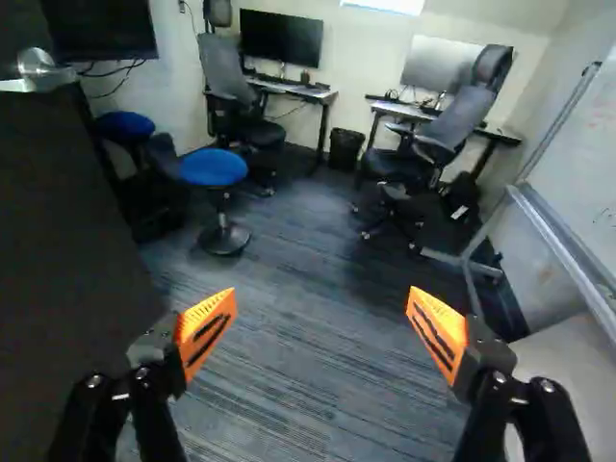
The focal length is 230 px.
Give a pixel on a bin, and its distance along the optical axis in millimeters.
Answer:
(345, 149), 2463 millimeters

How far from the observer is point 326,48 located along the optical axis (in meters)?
2.191

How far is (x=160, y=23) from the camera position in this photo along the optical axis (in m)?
1.592

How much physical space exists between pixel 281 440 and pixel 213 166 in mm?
1205

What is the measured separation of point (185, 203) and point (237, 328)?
1149mm

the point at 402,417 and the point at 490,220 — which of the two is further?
the point at 490,220

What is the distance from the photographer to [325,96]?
2047mm

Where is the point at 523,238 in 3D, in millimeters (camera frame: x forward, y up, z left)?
(1444, 9, -1313)

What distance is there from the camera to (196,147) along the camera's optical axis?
7.753ft

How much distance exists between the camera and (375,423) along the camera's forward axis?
2.893 feet

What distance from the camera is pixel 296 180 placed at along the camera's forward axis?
7.526 feet

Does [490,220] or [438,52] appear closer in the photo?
[490,220]

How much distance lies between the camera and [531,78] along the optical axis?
1826 millimetres

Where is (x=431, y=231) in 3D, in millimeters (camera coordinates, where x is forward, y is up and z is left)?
(1935, 70, -969)

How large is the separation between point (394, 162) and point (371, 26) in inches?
56.43

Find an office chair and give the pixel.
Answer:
(225, 90)

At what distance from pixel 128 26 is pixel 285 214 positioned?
132.9 centimetres

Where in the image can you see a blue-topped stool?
(214, 166)

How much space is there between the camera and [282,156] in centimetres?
270.3

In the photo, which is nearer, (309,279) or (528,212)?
(528,212)
